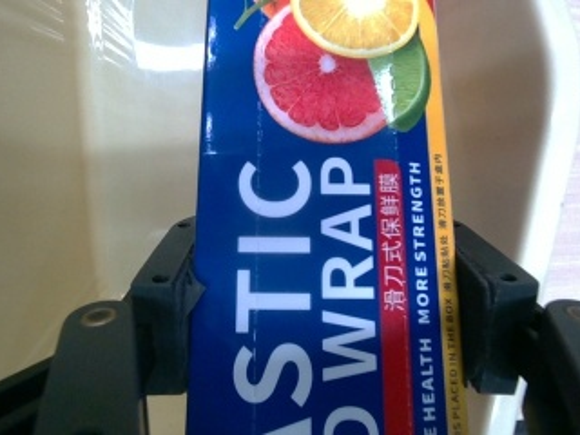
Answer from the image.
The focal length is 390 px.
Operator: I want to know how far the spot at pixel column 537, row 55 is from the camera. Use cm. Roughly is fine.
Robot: About 9 cm
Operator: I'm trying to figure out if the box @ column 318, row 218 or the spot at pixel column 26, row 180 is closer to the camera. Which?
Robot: The box @ column 318, row 218
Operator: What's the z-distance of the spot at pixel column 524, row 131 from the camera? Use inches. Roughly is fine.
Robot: About 4 in
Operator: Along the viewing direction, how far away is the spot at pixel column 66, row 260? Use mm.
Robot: About 187 mm
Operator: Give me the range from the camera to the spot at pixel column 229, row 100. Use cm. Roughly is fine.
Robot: About 8 cm
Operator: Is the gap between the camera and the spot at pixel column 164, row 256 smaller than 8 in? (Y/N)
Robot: Y
